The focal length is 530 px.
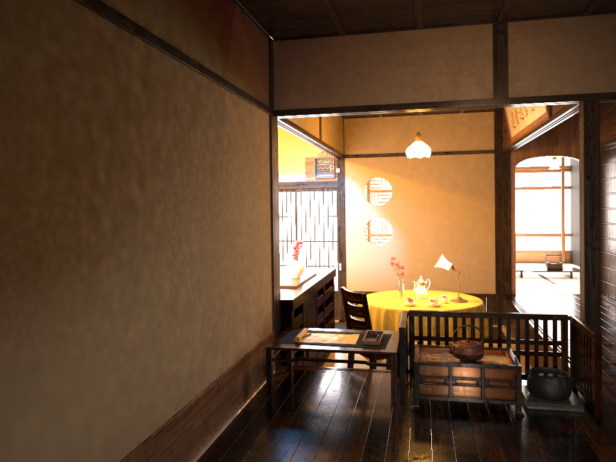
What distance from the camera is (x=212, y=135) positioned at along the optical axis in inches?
118

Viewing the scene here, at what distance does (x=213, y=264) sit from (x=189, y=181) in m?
0.54

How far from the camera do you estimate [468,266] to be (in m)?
7.67

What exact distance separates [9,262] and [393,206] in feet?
22.0

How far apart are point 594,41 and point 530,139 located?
2.31 meters

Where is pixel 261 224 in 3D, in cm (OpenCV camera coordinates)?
(-34, 7, 390)

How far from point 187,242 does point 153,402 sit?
767mm

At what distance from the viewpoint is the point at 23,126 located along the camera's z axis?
1579mm

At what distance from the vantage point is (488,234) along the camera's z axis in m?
7.60

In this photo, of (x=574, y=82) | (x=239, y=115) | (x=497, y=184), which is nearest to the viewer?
(x=239, y=115)

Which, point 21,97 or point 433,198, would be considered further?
point 433,198

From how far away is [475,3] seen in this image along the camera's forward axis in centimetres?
351

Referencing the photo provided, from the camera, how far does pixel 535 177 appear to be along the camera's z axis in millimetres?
15434

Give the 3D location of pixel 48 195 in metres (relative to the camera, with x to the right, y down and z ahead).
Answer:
(-0.82, -0.06, 1.68)

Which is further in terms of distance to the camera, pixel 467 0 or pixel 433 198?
pixel 433 198

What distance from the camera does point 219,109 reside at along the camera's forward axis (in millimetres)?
3120

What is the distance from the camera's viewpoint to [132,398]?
2152mm

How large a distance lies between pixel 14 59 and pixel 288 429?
7.87 feet

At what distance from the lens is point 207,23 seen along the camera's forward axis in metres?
2.96

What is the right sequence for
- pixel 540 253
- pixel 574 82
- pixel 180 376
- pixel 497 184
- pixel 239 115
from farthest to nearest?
pixel 540 253
pixel 497 184
pixel 574 82
pixel 239 115
pixel 180 376

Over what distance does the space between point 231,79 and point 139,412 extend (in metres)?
2.02

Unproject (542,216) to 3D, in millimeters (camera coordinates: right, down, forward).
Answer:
(6751, 37, 15363)

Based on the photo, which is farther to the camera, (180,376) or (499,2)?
(499,2)
